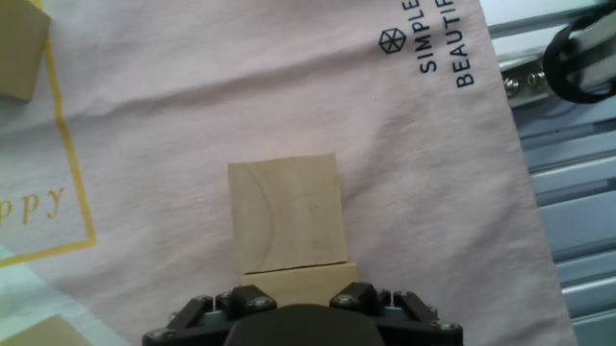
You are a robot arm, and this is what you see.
**If I'm looking through this camera, how far away is the spot at pixel 138,156? Measure in inches.**
11.5in

**How far from the camera would you say the spot at pixel 12,238 is? Measure in inches.**
11.2in

**depth of the spot at pixel 53,35
Measure in inches.**
11.6in

**So how far is the spot at pixel 212,137 from the spot at pixel 53,35? Measure in inches.**
5.1in

